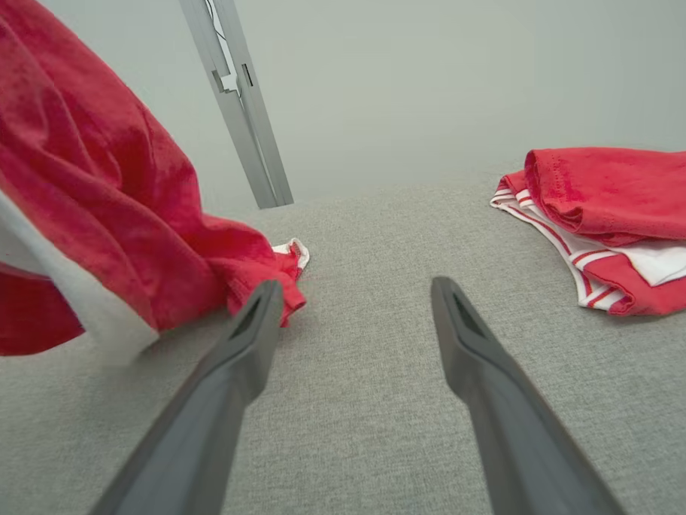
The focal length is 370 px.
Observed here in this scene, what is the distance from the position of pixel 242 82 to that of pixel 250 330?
0.655 m

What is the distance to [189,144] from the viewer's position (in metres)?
0.695

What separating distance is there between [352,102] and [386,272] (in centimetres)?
47.2

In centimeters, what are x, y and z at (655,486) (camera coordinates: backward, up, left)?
(-14.7, -9.4, -12.9)

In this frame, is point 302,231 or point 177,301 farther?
point 302,231

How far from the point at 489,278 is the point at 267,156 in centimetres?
55.7

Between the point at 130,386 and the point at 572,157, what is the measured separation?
363 mm

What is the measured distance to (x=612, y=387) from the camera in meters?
0.182

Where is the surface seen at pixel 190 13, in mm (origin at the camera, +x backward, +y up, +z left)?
(-581, 387, 242)

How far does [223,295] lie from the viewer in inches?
10.05

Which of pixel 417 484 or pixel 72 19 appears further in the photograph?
pixel 72 19

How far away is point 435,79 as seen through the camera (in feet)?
2.100

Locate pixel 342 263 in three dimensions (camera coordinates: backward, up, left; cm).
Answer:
(-30.5, -0.5, 0.0)

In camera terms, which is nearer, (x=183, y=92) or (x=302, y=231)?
(x=302, y=231)

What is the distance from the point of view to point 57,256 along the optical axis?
5.23 inches

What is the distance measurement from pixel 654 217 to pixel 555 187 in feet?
0.244

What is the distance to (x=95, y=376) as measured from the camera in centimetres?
25.2

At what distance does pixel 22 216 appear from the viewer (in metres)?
0.123

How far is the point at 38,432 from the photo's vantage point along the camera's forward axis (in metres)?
0.223

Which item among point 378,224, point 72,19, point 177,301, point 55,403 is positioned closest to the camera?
point 177,301

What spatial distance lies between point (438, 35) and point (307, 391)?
615 mm

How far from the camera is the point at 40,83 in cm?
13.3

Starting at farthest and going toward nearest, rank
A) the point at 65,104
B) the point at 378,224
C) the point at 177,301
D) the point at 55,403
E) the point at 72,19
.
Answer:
the point at 72,19 → the point at 378,224 → the point at 55,403 → the point at 177,301 → the point at 65,104
